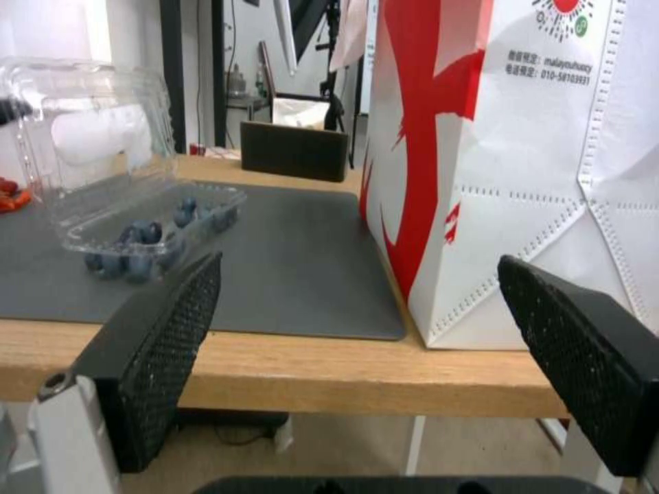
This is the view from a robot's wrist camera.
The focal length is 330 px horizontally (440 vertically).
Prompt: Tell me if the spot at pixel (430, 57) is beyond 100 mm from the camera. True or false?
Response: True.

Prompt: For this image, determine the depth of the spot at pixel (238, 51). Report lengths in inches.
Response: Somewhere near 97.9 in.

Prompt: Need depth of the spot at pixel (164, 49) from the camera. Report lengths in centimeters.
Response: Maybe 87.0 cm.

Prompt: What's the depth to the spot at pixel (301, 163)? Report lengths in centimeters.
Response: Roughly 70.6 cm from the viewpoint.

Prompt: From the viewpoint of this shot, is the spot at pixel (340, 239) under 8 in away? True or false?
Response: False.

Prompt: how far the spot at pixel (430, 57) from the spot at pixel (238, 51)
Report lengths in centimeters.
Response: Approximately 259.4 cm.

